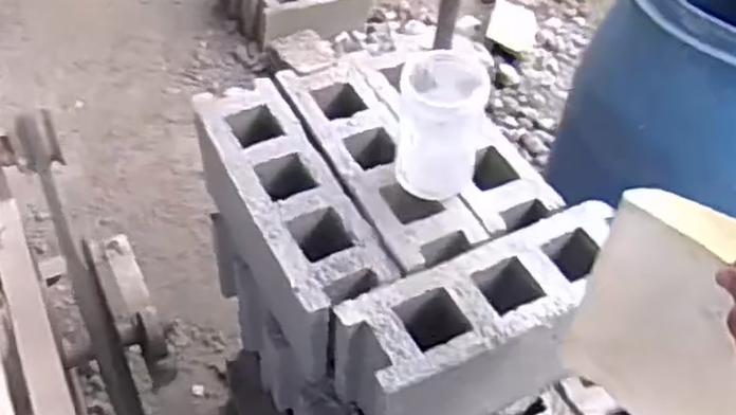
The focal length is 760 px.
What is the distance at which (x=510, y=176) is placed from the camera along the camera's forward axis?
1065 mm

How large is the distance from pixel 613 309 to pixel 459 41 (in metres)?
1.078

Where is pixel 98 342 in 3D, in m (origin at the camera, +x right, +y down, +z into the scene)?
(-0.416, 0.208, 1.169)

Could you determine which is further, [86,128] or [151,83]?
[151,83]

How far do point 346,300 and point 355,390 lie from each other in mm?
142

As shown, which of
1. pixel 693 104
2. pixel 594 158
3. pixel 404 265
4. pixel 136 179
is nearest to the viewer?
pixel 404 265

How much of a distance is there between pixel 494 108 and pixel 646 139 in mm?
1424

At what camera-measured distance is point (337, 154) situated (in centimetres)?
105.4

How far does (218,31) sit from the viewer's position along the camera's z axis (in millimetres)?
2813

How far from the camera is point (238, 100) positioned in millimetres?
1107

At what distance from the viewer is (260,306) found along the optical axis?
1115mm

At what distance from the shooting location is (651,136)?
4.155 feet

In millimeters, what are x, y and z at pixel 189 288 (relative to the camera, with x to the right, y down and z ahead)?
(-502, 228, 2130)

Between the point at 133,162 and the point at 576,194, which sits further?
the point at 133,162

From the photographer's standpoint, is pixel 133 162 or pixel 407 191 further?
pixel 133 162

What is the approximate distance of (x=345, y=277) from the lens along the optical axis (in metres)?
0.919

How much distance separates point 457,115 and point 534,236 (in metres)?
0.192

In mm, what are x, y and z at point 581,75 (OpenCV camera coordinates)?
(388, -240, 1378)

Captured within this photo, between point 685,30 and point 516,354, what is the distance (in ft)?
1.863

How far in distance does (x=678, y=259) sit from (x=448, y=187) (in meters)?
0.386

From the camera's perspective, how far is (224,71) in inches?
107.16

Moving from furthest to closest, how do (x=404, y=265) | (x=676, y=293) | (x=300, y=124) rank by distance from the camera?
1. (x=300, y=124)
2. (x=404, y=265)
3. (x=676, y=293)

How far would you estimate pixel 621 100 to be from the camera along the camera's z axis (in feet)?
4.252
